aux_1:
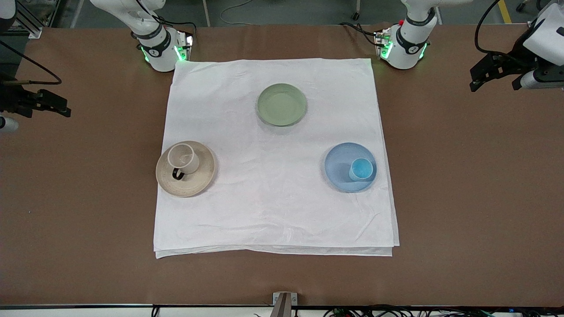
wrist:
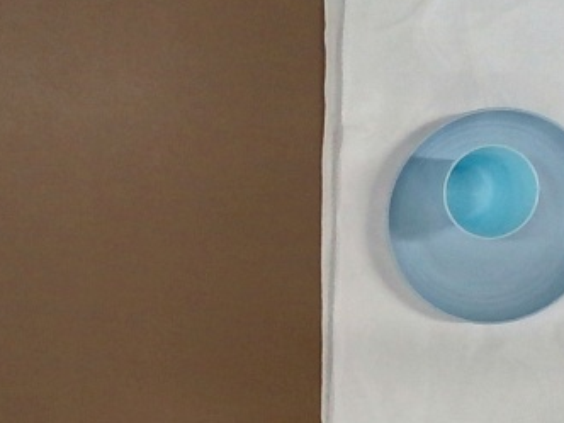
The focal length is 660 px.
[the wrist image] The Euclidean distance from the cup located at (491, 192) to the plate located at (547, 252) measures 0.079 m.
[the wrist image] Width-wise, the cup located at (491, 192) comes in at 0.081 m.
